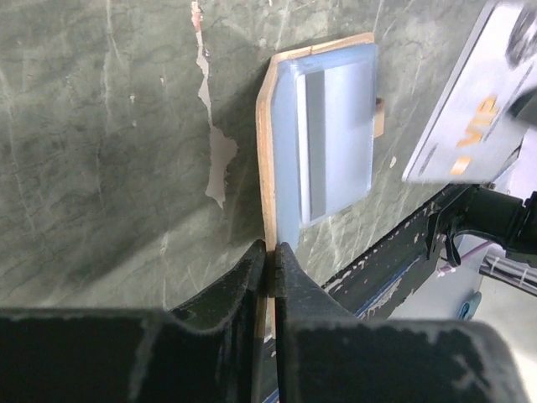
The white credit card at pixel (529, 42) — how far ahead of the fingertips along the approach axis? Roughly 6.1 cm.
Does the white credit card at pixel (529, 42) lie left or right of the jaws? Right.
